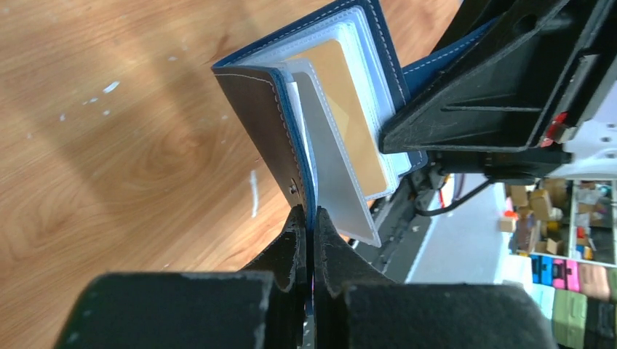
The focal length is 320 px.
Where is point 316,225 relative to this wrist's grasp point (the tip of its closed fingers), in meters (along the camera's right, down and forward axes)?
(0.002, 0.000, -0.033)

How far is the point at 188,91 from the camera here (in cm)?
18.8

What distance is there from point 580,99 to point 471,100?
0.054 meters

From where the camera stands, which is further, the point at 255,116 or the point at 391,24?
the point at 391,24

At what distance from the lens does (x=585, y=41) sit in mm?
133

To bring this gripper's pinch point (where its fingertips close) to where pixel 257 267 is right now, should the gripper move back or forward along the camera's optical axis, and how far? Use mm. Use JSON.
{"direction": "back", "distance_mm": 68}

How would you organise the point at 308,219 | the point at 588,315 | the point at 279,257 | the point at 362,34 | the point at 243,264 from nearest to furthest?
the point at 279,257, the point at 308,219, the point at 362,34, the point at 243,264, the point at 588,315

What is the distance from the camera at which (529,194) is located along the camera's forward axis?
12.736 feet

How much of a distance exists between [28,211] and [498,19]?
0.735ft

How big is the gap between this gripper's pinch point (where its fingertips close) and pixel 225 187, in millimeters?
82

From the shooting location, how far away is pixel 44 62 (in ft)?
0.454

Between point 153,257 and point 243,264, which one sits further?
point 243,264

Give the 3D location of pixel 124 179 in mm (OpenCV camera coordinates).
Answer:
(-99, 1, 163)

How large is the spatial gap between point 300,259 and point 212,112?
142 millimetres

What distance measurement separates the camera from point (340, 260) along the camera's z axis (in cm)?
8.6

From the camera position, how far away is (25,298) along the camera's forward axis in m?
0.135

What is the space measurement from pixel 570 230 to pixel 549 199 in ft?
1.440

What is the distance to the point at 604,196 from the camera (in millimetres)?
3995

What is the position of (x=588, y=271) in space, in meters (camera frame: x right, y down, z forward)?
(2.999, 1.027, 3.395)

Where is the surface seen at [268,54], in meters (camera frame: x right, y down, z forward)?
(-0.019, -0.051, 0.130)

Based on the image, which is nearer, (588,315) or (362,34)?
(362,34)

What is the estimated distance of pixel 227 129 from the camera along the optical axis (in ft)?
0.682

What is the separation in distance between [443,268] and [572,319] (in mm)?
3862

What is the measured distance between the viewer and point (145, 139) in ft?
0.558

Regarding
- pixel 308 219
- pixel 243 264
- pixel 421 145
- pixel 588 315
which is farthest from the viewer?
pixel 588 315

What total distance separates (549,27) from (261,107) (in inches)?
5.05

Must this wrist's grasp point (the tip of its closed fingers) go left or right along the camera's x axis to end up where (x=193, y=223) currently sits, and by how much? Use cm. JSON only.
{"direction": "left", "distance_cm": 7.2}
